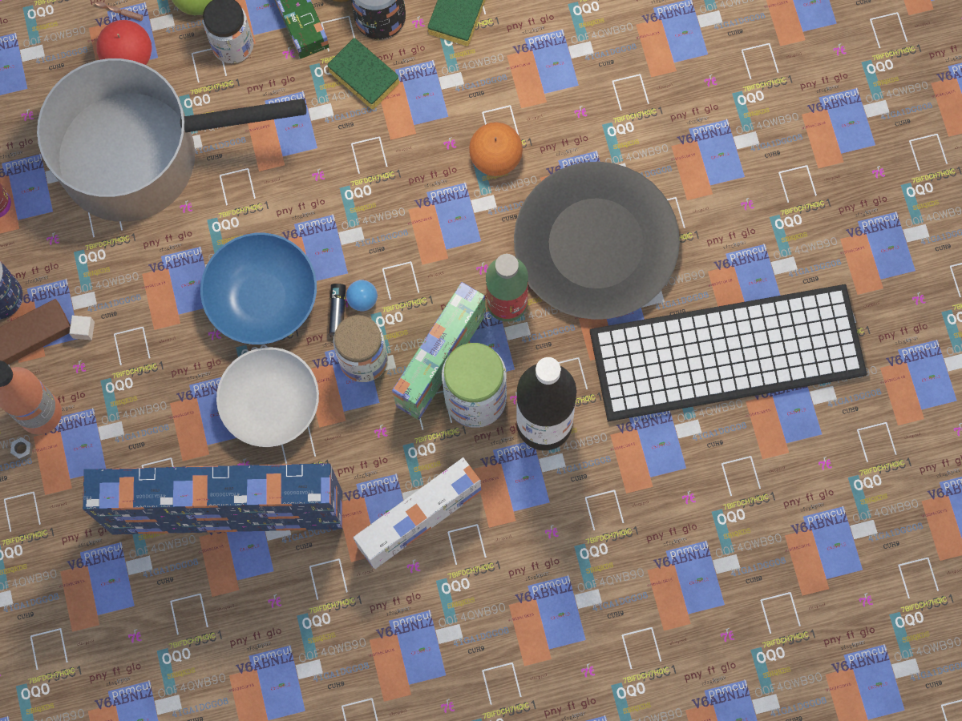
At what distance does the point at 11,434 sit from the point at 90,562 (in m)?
0.211

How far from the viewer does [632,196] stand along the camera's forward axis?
2790 mm

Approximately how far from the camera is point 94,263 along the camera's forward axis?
9.150ft

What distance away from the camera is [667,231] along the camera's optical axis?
2.771 metres

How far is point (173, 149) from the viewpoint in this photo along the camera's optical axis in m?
2.825

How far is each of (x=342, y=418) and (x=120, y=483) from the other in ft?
1.143

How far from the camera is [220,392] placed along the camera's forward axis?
106.70 inches

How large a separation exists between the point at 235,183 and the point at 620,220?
1.781ft

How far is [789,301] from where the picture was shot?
2744 mm

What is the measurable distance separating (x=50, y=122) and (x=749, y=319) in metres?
0.998

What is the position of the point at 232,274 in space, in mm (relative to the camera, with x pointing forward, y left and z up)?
(2772, 343, 119)

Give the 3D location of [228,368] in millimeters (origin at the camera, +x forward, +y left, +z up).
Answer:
(2715, 342, -10)

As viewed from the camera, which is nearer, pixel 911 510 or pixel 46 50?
pixel 911 510

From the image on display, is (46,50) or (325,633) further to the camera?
(46,50)

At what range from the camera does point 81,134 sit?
9.292 ft

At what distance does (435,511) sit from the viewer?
102.72 inches
